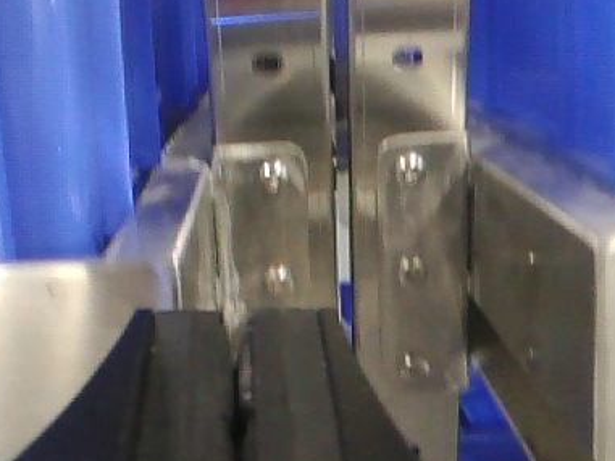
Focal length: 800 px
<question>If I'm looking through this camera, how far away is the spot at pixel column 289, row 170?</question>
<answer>From the lens, the spot at pixel column 289, row 170 is about 34.4 cm away.</answer>
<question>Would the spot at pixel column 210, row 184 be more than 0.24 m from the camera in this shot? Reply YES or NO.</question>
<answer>YES</answer>
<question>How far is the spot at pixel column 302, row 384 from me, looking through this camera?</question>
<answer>The depth of the spot at pixel column 302, row 384 is 9.5 cm.</answer>
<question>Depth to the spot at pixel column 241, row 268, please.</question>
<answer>Relative to the camera, the spot at pixel column 241, row 268 sits at a depth of 35.9 cm.</answer>
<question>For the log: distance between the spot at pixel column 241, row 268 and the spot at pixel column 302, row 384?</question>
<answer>Straight-line distance, the spot at pixel column 241, row 268 to the spot at pixel column 302, row 384: 26.6 cm.</answer>
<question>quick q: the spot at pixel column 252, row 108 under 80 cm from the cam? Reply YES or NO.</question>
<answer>YES</answer>
